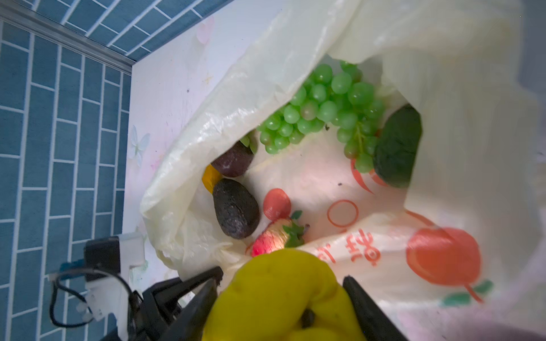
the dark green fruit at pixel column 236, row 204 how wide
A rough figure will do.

0.06 m

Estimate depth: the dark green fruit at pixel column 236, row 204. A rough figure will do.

0.25 m

